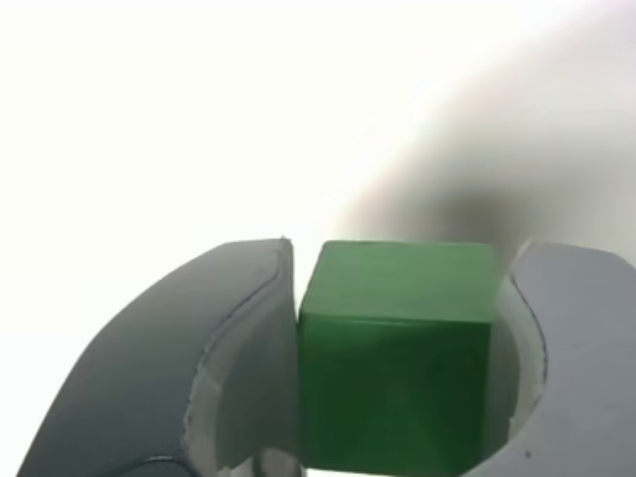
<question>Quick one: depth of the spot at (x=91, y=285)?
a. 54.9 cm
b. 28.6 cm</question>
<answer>b</answer>
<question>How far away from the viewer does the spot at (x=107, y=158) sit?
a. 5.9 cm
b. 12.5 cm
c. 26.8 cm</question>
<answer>c</answer>
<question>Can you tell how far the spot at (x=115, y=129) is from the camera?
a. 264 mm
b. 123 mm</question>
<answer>a</answer>
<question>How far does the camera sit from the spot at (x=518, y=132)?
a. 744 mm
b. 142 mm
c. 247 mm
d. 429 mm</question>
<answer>c</answer>
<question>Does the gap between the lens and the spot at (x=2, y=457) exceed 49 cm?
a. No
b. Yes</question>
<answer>a</answer>
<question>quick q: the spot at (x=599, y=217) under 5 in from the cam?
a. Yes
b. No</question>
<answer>b</answer>
